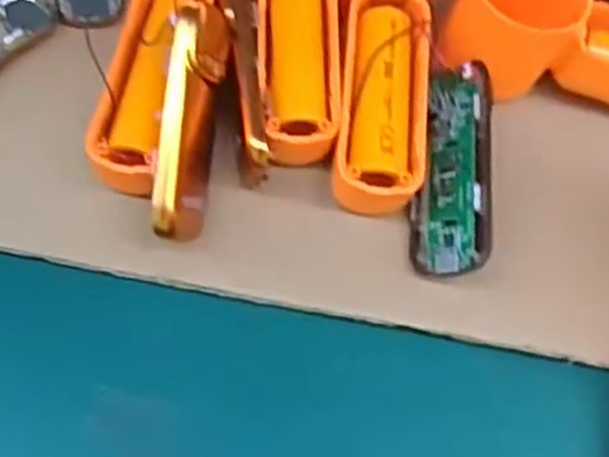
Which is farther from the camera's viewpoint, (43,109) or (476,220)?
(43,109)

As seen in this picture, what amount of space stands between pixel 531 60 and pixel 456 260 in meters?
0.093

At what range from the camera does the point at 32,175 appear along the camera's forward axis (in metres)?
0.322

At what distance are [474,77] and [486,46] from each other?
0.023 metres

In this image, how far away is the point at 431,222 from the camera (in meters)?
0.297

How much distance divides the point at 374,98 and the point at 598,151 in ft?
0.312

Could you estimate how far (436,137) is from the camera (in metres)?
0.308

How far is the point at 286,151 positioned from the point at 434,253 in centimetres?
6.3

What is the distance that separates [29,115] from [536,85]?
0.205 meters

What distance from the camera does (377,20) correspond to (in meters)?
0.310

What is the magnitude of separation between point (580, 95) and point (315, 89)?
4.18 inches

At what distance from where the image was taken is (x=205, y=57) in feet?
0.905

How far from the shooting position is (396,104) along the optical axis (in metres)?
0.296

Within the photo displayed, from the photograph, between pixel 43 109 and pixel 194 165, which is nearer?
pixel 194 165

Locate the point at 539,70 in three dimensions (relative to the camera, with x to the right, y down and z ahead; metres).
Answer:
(0.091, -0.062, 0.324)

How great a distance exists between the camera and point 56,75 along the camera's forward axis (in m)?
0.326

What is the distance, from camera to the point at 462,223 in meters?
0.291

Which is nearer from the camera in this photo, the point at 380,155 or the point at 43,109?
the point at 380,155

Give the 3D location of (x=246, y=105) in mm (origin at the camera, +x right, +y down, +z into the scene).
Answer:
(-21, -44, 286)

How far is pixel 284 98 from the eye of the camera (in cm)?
29.6

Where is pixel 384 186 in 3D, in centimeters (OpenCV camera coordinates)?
(2.7, -1.5, 28.8)
